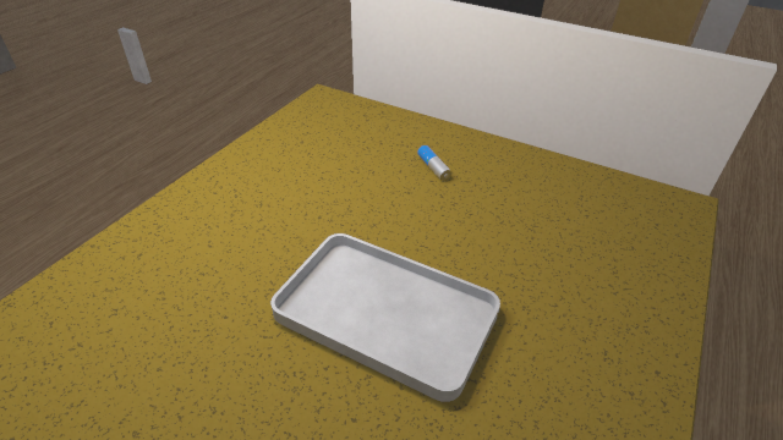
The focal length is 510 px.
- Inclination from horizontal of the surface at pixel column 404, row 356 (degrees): 0
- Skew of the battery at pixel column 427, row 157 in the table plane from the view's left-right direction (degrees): 65
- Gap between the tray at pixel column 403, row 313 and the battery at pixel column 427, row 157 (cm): 16.2
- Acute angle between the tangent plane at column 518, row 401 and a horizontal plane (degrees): 0
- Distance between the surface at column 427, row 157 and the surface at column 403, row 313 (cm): 26.3
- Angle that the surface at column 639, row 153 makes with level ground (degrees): 90
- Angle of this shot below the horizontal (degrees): 41
